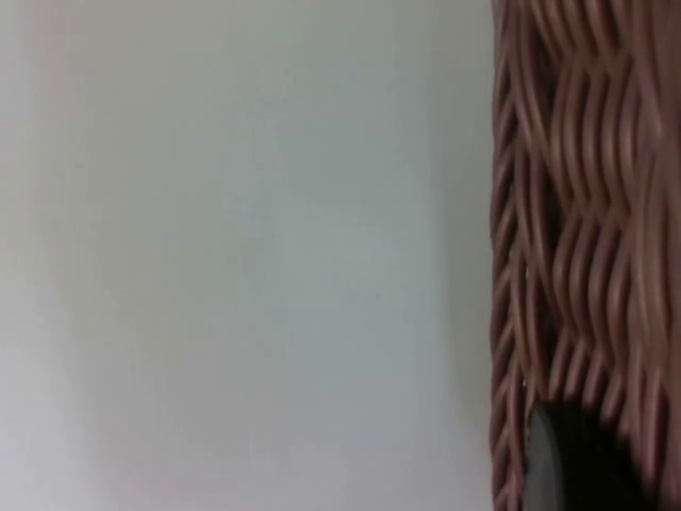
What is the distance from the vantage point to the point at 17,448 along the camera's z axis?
0.24 m

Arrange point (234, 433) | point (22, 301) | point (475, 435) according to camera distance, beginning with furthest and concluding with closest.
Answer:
point (475, 435) → point (234, 433) → point (22, 301)

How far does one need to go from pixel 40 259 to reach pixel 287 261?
0.299 feet

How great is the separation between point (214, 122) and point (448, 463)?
0.19 m

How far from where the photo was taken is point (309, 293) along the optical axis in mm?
273

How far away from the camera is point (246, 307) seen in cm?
26.4

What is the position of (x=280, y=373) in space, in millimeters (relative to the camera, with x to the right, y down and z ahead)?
(-27, 44, 273)

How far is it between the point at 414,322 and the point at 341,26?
0.13 meters

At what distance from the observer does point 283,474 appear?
11.03 inches

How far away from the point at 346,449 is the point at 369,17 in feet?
0.60

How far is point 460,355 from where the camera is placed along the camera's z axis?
0.30m

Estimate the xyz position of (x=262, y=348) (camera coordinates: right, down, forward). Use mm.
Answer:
(-34, 34, 269)

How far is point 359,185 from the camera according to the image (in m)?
0.27

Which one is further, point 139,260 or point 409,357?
point 409,357

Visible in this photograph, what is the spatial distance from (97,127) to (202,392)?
109 mm

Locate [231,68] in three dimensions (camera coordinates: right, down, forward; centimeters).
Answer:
(-4.3, -7.6, 25.0)

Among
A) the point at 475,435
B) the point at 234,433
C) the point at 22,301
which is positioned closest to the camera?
the point at 22,301

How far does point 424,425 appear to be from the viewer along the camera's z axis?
11.88 inches

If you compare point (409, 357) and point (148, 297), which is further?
point (409, 357)

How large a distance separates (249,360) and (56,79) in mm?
126

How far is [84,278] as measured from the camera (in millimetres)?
242

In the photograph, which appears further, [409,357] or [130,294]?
[409,357]

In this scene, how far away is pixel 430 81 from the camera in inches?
11.02
